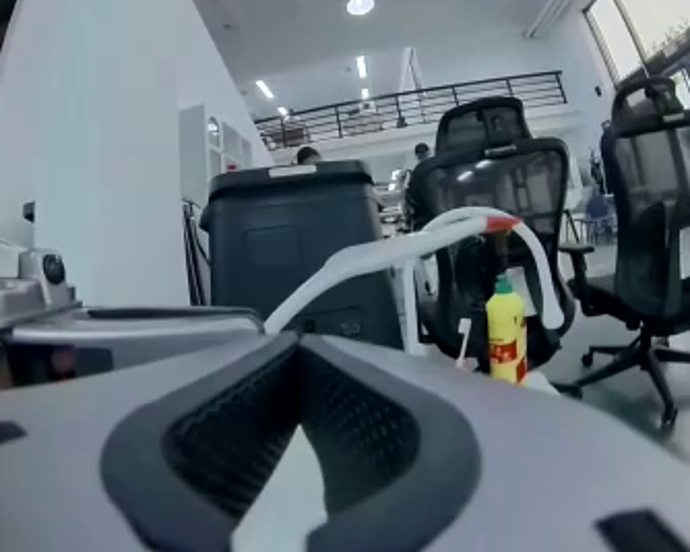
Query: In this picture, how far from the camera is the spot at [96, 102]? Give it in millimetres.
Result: 387 millimetres
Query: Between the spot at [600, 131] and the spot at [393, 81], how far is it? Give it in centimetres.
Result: 404.0 centimetres
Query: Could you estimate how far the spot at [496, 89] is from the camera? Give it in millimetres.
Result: 4775 millimetres
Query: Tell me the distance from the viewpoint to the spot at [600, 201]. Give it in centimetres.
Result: 420.4 centimetres
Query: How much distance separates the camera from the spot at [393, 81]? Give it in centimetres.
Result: 554.6 centimetres
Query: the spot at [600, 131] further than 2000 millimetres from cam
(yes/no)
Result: yes
